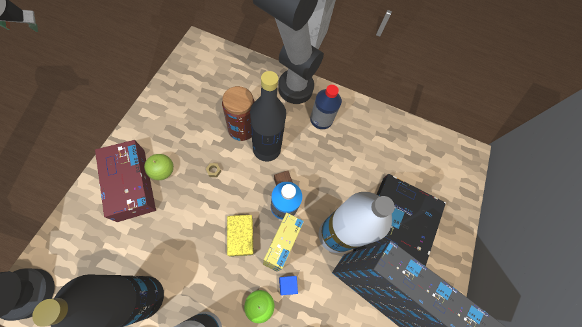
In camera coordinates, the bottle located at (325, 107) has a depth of 29.1in.
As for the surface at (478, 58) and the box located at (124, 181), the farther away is the surface at (478, 58).
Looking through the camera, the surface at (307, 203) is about 29.7in away.
